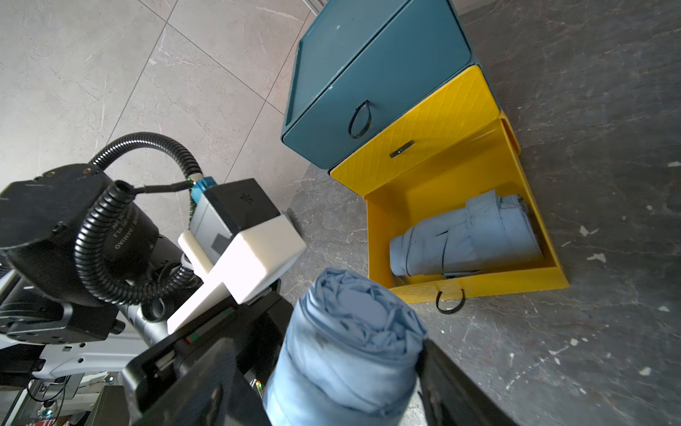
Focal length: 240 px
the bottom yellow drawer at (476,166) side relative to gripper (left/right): right
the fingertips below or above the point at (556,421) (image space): above
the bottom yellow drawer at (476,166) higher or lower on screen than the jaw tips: higher
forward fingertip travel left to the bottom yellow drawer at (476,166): 254 millimeters
